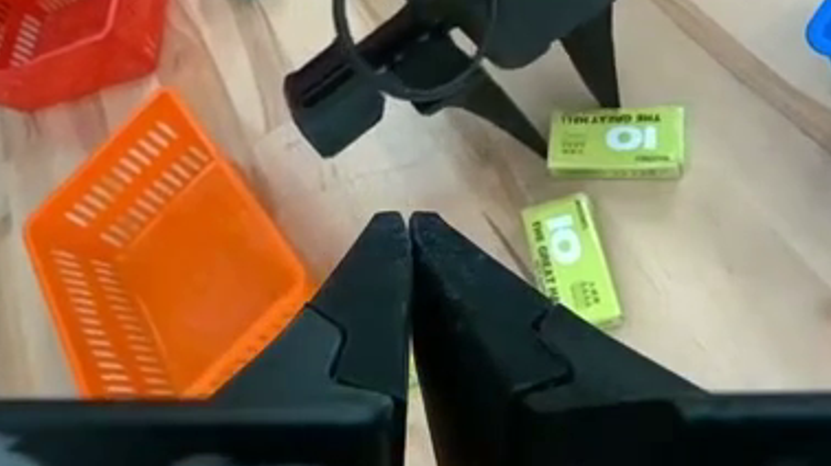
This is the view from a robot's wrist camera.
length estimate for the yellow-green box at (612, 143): 53 mm
